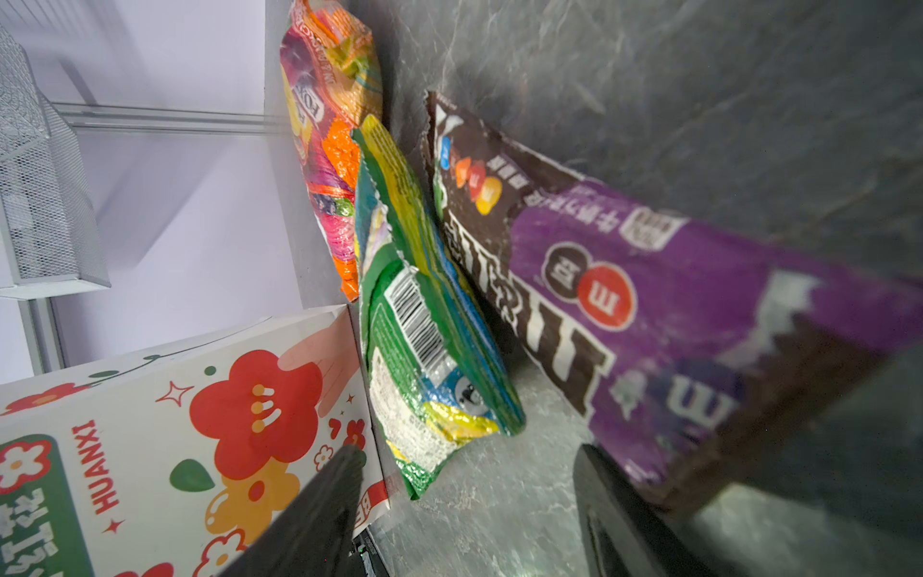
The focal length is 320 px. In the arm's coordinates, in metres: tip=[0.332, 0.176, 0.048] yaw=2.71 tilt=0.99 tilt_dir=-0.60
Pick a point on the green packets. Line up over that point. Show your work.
Green packets: at (424, 320)
Spot straight below the gripper: (544, 414)
Gap right in the picture ≈ -0.020 m
Gap up in the picture ≈ 0.035 m
Picture right, in the arm's axes = (cos(yaw), sin(yaw)) = (cos(2.71), sin(2.71)) = (-0.908, 0.418)
Picture up, in the arm's axes = (-sin(yaw), cos(yaw)) = (-0.418, -0.908)
Move = gap right × picture right + gap up × picture up = -0.020 × (-0.908, 0.418) + 0.035 × (-0.418, -0.908) = (0.004, -0.040) m
Goal = tip + move = (0.332, 0.176) + (0.004, -0.040) = (0.336, 0.136) m
Distance to move = √(0.004² + (-0.040)²) = 0.040 m
Already lined up (within 0.02 m)? 0.040 ≥ 0.02, so no
